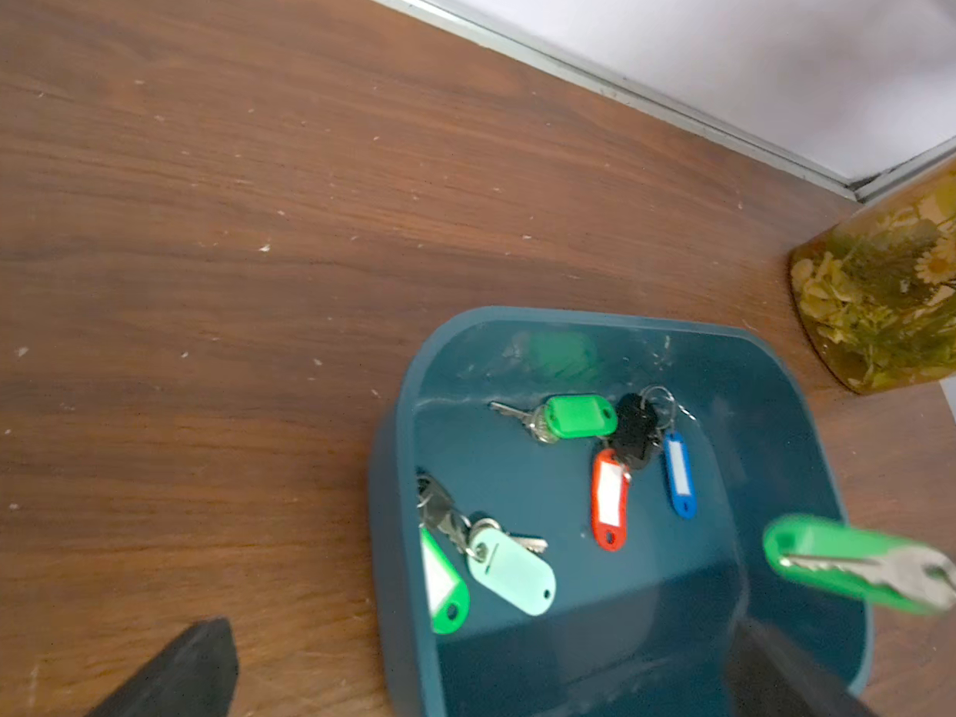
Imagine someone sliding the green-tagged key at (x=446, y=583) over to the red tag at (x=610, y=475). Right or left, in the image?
right

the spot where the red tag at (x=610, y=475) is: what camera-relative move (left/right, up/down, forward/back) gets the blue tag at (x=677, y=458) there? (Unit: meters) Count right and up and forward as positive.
(-0.047, -0.002, -0.027)

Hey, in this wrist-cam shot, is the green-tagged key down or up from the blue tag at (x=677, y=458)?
down

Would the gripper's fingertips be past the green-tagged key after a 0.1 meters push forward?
Yes

